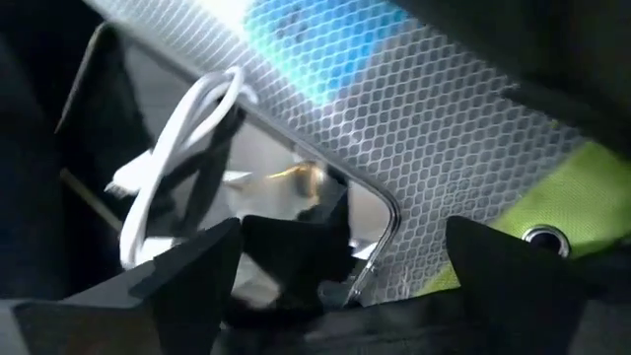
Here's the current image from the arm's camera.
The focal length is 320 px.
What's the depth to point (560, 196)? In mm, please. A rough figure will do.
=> Approx. 114 mm
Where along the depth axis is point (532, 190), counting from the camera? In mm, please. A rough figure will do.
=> Approx. 118 mm
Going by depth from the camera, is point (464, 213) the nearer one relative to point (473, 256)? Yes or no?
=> No
